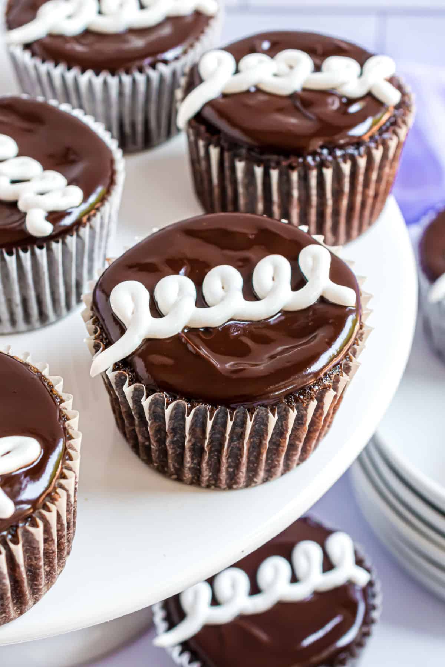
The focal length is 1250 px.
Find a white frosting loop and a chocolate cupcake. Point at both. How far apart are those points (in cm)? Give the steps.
White frosting loop: pixel (219, 299), depth ≈ 31.0 cm
Chocolate cupcake: pixel (225, 345), depth ≈ 30.5 cm
Offset in the image plane ≈ 1.1 cm
Depth offset = 31.0 - 30.5 = 0.5 cm
Total distance = sqrt(offset in the image plane^2 + depth offset^2) = sqrt(1.1^2 + 0.5^2) = 1.2 cm
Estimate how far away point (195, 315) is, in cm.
30.6
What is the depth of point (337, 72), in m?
0.367
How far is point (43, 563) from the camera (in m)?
0.287
